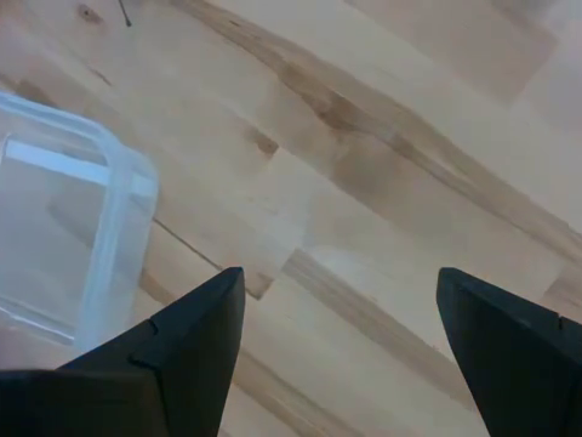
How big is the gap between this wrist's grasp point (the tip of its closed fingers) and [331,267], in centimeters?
13.2

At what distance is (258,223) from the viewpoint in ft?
0.812

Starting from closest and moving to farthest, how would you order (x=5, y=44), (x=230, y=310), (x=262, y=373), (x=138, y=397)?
1. (x=138, y=397)
2. (x=230, y=310)
3. (x=262, y=373)
4. (x=5, y=44)

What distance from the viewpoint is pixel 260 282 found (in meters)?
0.251

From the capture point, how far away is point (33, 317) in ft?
0.954

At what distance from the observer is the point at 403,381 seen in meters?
0.235

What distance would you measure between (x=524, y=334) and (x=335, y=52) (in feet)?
0.650

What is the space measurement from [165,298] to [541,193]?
0.237m

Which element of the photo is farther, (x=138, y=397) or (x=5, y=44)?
(x=5, y=44)

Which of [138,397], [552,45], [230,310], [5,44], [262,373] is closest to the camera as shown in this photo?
[138,397]

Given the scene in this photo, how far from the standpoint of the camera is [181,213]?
259mm

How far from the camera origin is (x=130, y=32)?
0.256 meters

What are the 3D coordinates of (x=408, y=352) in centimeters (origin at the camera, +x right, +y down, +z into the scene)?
(7.0, 8.0, 23.3)

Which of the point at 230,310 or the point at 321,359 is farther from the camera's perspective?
the point at 321,359

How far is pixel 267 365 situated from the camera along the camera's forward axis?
0.834 feet

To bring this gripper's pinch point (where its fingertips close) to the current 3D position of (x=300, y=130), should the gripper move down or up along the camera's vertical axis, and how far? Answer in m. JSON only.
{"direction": "up", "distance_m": 0.071}

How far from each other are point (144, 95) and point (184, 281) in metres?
0.122

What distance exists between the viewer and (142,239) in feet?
0.873

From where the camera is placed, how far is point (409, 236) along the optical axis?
22.7 centimetres

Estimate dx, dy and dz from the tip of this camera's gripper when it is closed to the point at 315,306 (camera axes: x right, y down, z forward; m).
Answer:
(-0.002, 0.036, 0.135)

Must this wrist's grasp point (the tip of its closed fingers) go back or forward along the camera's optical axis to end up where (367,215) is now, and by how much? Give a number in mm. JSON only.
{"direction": "forward", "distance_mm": 123}

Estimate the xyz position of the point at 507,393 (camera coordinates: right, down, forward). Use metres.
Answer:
(0.043, 0.035, 0.076)

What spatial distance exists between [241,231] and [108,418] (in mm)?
205

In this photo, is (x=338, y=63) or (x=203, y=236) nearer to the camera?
(x=338, y=63)

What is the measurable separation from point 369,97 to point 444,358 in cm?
15.9

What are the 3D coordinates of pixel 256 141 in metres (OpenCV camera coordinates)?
(-0.021, -0.047, 0.243)

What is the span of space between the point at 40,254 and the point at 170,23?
18.0cm
